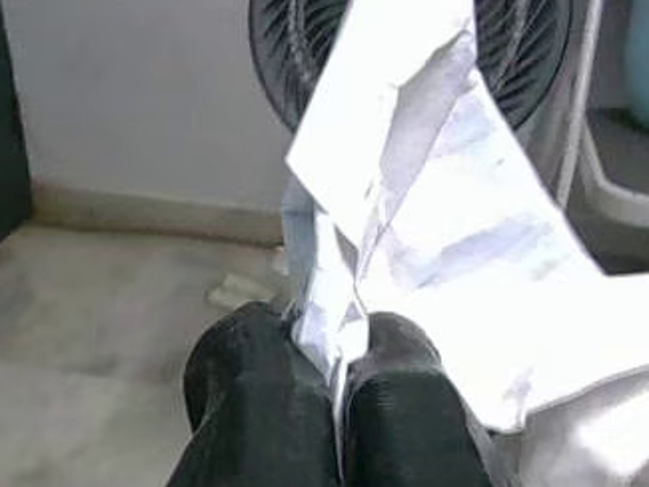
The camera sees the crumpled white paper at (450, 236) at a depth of 132 mm.
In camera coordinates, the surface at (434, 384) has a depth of 76 mm.
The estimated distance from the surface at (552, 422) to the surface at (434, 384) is 52 mm.
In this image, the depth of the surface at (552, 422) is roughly 121 mm.
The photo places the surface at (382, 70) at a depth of 103 mm.
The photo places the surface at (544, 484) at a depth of 121 mm.
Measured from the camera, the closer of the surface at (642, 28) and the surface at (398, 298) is the surface at (398, 298).
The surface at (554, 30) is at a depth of 681 mm.
